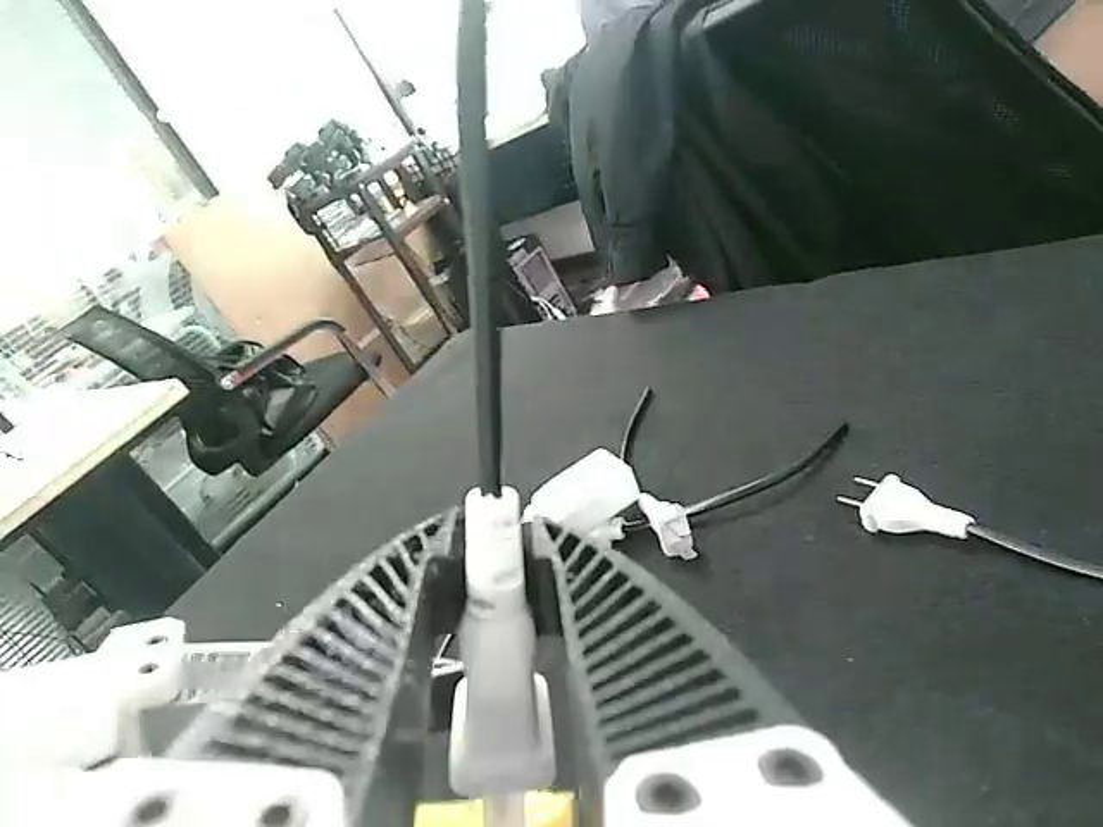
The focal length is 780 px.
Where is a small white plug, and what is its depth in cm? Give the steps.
Location: (898, 509)
Endpoints: (893, 533), (916, 490)
Size in the image = √((916 − 893)² + (533 − 490)²) = 49 px
Real size ≈ 2.2 cm
Depth = focal length × real size / size in the image = 780 × 2.2 / 49 = 35.0 cm
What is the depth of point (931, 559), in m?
0.31
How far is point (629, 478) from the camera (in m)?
0.41
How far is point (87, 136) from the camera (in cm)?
235.3
